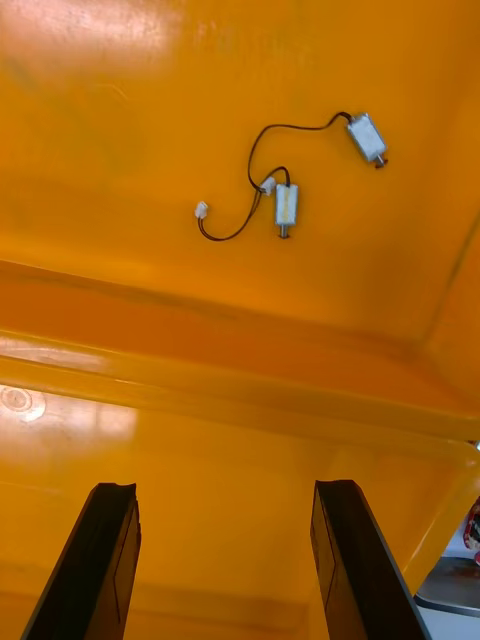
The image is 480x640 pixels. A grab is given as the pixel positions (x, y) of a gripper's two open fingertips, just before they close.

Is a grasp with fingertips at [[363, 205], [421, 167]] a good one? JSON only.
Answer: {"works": false, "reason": "misses"}

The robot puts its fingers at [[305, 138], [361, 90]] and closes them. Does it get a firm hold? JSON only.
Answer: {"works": false, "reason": "slips"}

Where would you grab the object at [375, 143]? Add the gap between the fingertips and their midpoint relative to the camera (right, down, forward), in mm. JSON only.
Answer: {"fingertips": [[338, 165], [395, 121]], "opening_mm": 34, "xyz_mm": [69, -85, 198]}

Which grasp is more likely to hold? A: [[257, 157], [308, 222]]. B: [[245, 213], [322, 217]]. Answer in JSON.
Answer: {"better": "B", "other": "slips"}

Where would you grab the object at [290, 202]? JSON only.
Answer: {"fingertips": [[254, 202], [315, 205]]}

